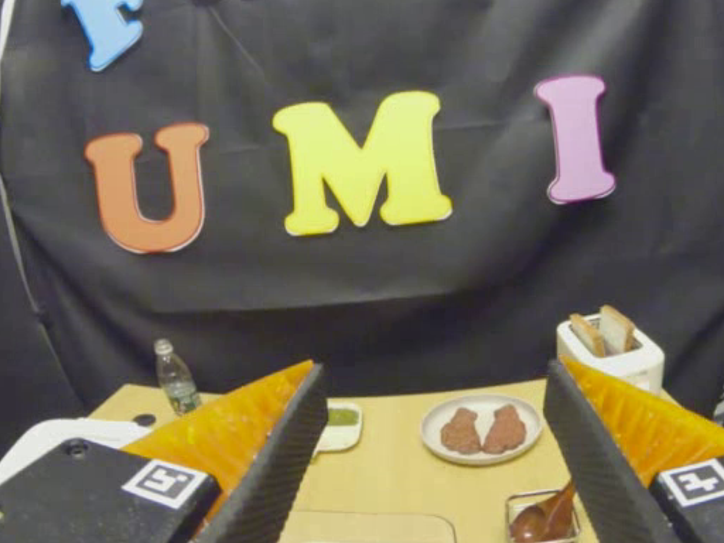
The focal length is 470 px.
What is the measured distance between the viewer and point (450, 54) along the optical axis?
2.761 feet

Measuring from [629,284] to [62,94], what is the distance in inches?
55.40

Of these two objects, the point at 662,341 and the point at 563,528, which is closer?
the point at 563,528

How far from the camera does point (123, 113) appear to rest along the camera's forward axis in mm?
859

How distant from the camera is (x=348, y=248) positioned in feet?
3.067

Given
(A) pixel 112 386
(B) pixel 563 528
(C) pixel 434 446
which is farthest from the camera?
(A) pixel 112 386

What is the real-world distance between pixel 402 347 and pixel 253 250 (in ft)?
1.263

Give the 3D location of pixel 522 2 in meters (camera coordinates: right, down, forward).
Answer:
(0.341, -0.662, 0.788)

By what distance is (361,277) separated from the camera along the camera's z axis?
0.941 m

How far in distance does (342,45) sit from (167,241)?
1.980 feet

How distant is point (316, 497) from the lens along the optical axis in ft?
1.934

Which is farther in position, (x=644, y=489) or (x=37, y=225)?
(x=37, y=225)

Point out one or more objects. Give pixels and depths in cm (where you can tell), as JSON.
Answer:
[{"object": "wooden table", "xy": [396, 482], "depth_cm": 60.5}, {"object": "toaster", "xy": [607, 349]}, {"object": "wire chopstick holder", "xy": [543, 540]}]

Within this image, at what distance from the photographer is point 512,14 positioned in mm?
800

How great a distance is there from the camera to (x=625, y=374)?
1.767 feet

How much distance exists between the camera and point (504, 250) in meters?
0.901

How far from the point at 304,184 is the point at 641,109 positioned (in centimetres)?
77.9

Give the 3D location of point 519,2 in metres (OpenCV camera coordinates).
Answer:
(0.334, -0.662, 0.789)
